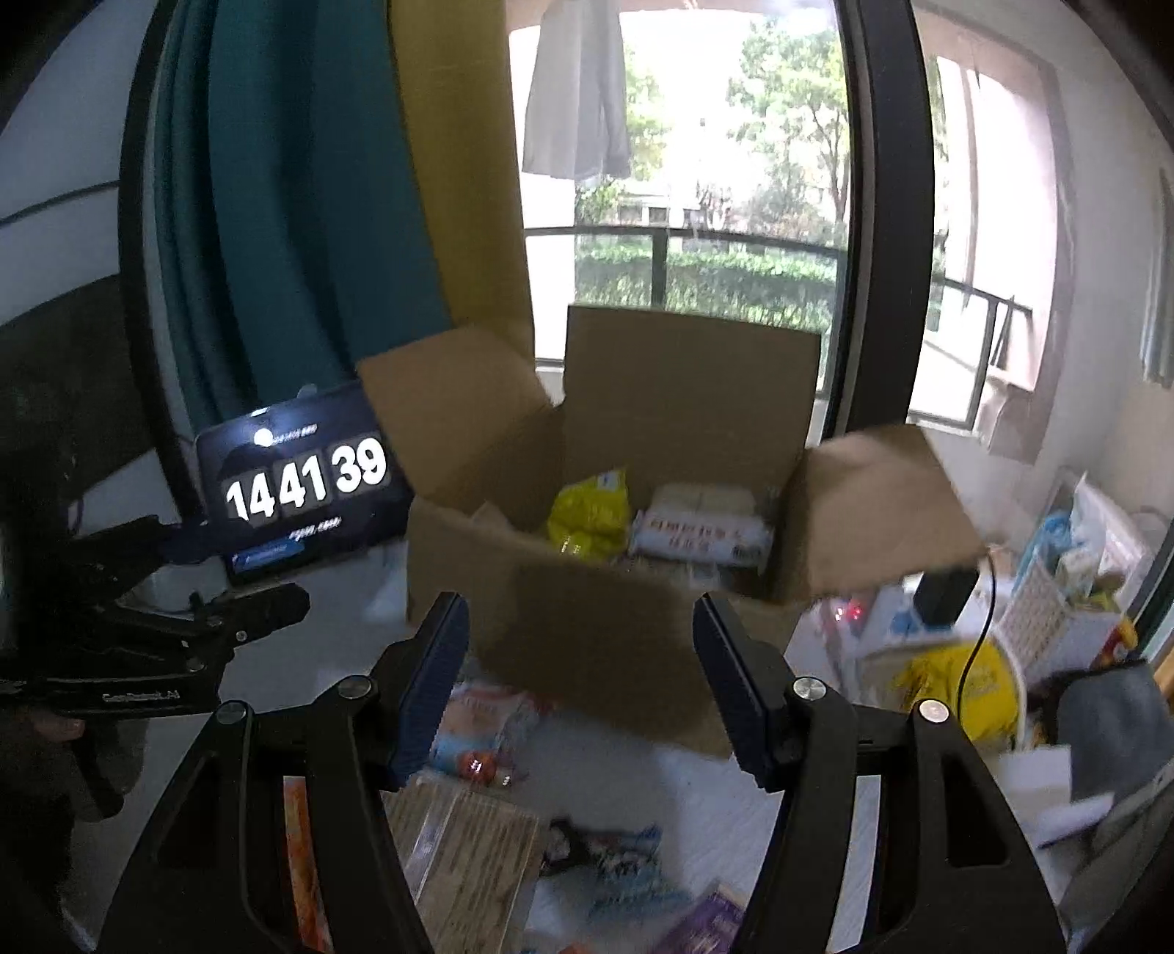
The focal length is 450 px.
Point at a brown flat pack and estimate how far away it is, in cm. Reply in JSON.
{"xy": [469, 850], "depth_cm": 16.1}
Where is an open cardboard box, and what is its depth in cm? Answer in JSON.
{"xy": [608, 631], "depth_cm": 25.8}
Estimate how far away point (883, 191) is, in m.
0.268
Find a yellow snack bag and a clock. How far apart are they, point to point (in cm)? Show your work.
Yellow snack bag: at (587, 514), depth ≈ 38.4 cm
Clock: at (310, 481), depth ≈ 42.1 cm
Offset across the image ≈ 29.5 cm
Depth offset = 42.1 − 38.4 = 3.7 cm
Total distance = √(offset across the image² + depth offset²) = √(29.5² + 3.7²) = 29.7 cm
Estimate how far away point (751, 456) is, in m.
0.431
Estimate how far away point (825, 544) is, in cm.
25.8
